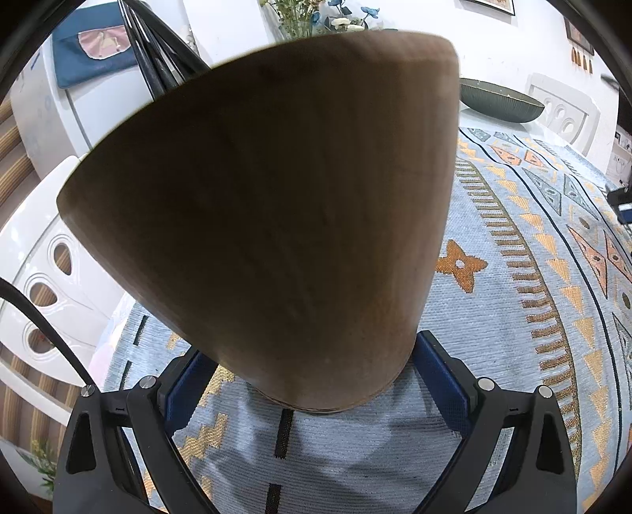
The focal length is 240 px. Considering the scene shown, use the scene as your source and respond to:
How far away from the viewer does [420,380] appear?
96mm

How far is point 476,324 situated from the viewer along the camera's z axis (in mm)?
108

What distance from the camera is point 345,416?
94 millimetres

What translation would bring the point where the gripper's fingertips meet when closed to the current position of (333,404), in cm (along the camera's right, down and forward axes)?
(0.8, 2.2, -4.0)

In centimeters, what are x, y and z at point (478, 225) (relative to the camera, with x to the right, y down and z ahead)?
(12.2, -3.1, 15.4)

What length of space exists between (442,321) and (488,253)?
0.065m

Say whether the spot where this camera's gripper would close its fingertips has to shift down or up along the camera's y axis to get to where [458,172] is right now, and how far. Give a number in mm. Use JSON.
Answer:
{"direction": "up", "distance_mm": 130}

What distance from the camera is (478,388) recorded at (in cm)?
6.3

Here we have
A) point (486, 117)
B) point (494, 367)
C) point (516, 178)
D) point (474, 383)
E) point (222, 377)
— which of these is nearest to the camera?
point (474, 383)

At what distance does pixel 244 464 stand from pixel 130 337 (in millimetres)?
134

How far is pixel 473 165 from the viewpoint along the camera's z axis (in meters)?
0.210

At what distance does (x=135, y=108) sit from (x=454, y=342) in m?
1.167

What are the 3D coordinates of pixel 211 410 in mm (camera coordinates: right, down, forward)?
(-56, 76, 107)

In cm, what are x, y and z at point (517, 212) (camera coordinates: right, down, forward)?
(17.2, -4.7, 15.4)

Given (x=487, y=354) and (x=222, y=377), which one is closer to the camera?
(x=487, y=354)

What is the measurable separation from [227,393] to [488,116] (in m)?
0.652

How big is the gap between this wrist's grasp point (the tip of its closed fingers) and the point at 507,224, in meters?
0.166

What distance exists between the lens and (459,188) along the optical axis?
0.613ft

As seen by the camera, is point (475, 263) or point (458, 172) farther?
point (458, 172)

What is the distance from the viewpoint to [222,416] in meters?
0.103

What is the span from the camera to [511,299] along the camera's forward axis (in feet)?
0.361

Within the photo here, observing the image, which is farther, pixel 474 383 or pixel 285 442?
pixel 285 442

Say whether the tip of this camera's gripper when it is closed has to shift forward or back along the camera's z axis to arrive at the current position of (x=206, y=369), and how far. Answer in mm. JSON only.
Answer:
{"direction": "back", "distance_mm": 41}

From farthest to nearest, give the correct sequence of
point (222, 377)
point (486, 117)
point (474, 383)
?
point (486, 117)
point (222, 377)
point (474, 383)

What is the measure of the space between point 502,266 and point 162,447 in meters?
0.189

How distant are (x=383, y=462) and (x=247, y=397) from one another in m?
0.073

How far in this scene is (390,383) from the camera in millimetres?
97
